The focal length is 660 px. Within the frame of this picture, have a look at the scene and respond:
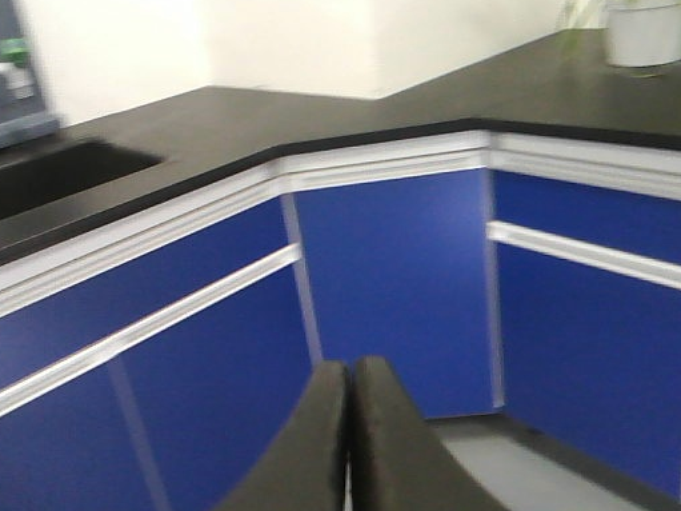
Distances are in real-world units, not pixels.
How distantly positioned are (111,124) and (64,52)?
208 mm

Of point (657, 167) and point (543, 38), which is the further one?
point (543, 38)

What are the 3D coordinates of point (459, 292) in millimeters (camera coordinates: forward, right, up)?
(1297, 235, -73)

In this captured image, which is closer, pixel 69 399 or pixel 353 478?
pixel 353 478

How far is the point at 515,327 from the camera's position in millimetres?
1298

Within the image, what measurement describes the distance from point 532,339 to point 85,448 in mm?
821

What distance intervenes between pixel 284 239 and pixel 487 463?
64.8cm

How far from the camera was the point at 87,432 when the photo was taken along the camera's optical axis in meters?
1.08

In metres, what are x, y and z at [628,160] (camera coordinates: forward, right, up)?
(0.965, 0.424, 0.140)

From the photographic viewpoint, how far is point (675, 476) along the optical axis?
45.17 inches

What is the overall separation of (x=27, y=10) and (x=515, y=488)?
1480 mm

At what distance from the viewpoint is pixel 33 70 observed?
151.0 centimetres

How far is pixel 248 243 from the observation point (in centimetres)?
120.3

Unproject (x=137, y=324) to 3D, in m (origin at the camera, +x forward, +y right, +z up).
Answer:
(1.097, -0.335, -0.114)

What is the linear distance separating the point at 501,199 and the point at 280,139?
418 mm

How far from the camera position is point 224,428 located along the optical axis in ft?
4.19

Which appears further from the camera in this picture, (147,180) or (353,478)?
(147,180)

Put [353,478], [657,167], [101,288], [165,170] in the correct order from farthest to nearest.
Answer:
[165,170] → [101,288] → [657,167] → [353,478]

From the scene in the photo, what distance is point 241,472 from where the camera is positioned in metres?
1.34

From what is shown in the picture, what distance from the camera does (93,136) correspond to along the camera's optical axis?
1474 millimetres

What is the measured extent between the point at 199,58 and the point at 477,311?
104.2cm

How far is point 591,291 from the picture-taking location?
44.34 inches

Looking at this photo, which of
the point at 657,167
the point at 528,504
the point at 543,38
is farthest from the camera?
the point at 543,38
